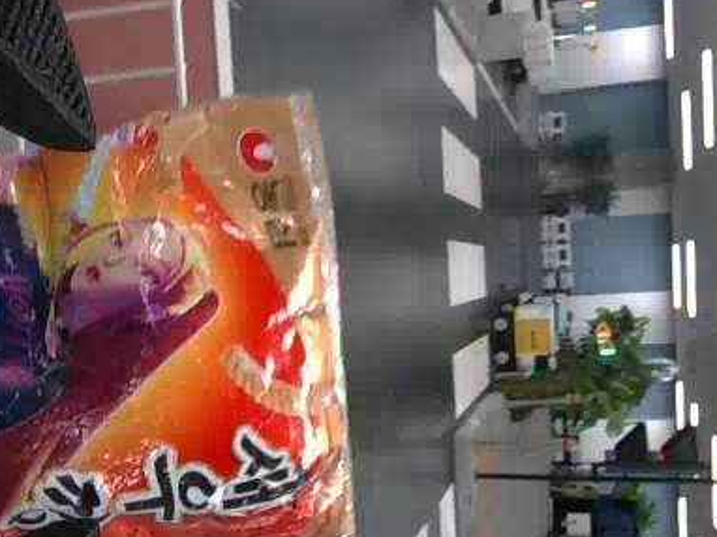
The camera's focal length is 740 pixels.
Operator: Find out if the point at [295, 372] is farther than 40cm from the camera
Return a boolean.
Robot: false
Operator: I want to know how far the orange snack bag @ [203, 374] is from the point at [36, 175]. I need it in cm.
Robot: About 8.0cm, straight-line.
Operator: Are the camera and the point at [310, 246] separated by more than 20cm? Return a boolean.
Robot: true
